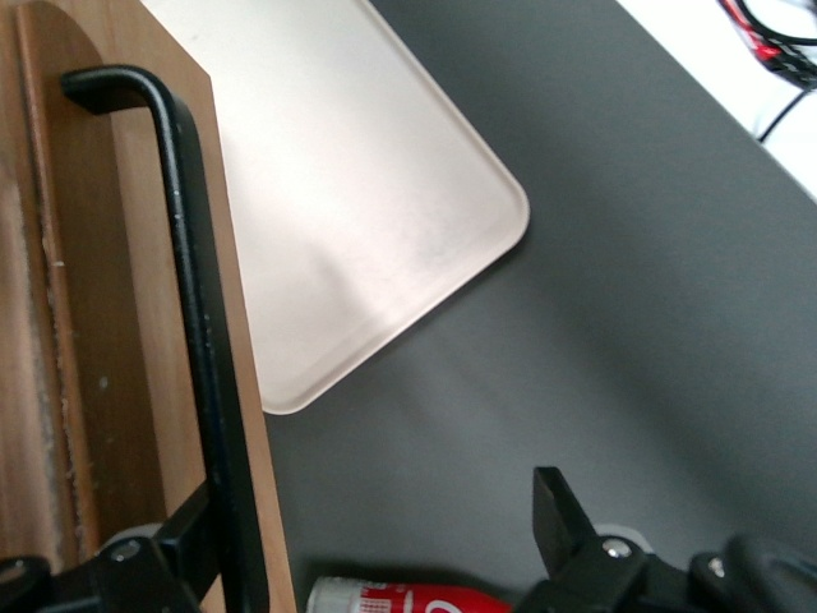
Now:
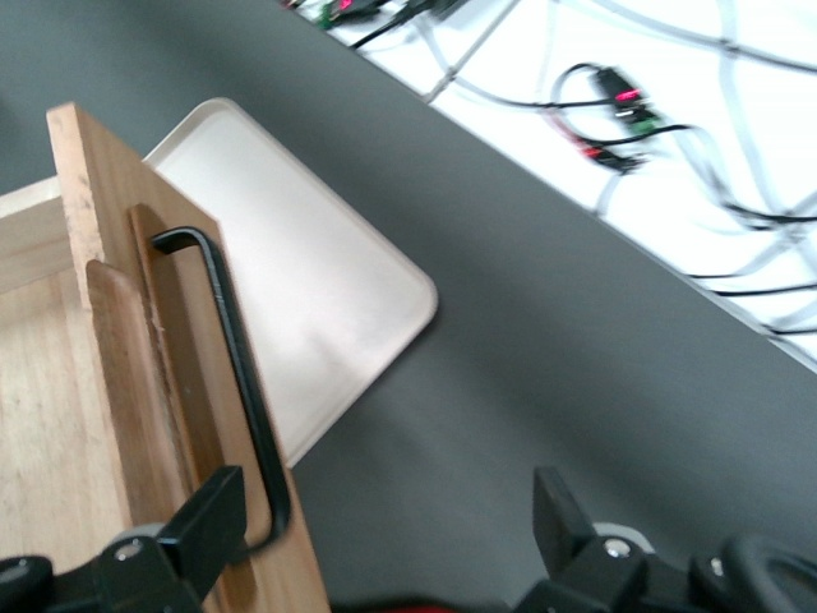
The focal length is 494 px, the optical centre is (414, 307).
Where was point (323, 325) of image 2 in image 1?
[374, 227]
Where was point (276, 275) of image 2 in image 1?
[319, 152]
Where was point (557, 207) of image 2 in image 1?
[705, 121]
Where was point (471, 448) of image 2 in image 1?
[541, 411]
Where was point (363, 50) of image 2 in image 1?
out of view
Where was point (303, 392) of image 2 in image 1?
[338, 310]
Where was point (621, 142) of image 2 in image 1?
[813, 42]
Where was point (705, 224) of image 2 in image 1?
out of view
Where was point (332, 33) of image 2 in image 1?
out of view
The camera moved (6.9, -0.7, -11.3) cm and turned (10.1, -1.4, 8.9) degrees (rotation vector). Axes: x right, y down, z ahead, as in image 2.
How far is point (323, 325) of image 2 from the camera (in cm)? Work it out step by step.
In image 1: (374, 227)
Lens distortion: small
Without the rotation = (374, 227) rotated by (-10.1, 1.4, -8.9) degrees = (381, 321)
Shift in x = 381 - 323 = 58 px
Pixels from centre = 381 - 414 = -33 px
Depth = (focal length × move right - pixels from centre × move ahead) / shift = (494 × 6.9 - (-33) × (-11.3)) / 58 = (3408.6 - 372.9) / 58 = 3035.7 / 58 = 52.3 cm
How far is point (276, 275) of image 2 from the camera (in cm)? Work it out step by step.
In image 1: (319, 152)
Lens distortion: small
Without the rotation = (319, 152) rotated by (-10.1, 1.4, -8.9) degrees = (319, 258)
Shift in x = 319 - 276 = 43 px
Pixels from centre = 319 - 414 = -95 px
Depth = (focal length × move right - pixels from centre × move ahead) / shift = (494 × 6.9 - (-95) × (-11.3)) / 43 = (3408.6 - 1073.5) / 43 = 2335.1 / 43 = 54.3 cm
